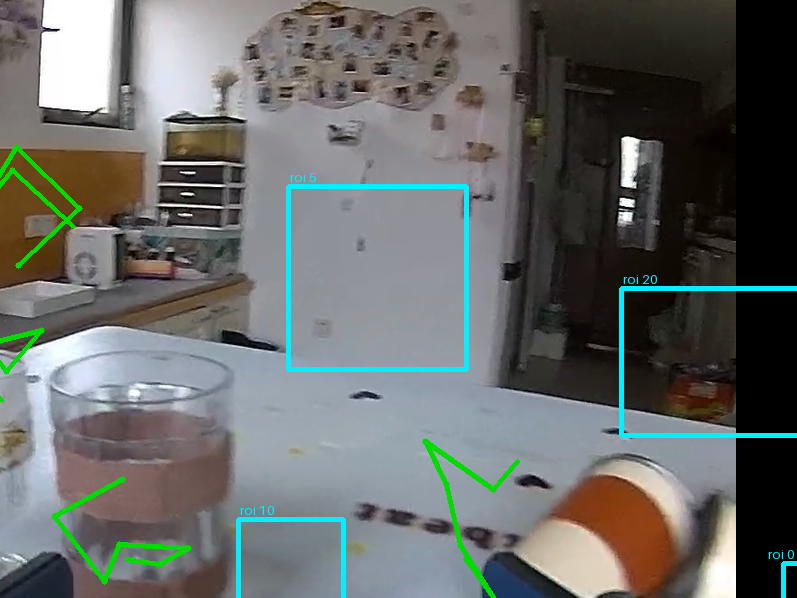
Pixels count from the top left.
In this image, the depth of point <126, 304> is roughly 6.8 feet.
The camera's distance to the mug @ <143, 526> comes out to 0.8 feet.
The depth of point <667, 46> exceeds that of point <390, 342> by 1.9 feet.
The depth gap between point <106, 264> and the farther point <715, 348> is 2.3 feet.
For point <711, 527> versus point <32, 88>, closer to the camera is point <711, 527>.
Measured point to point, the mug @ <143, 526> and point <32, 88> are 8.2 feet apart.
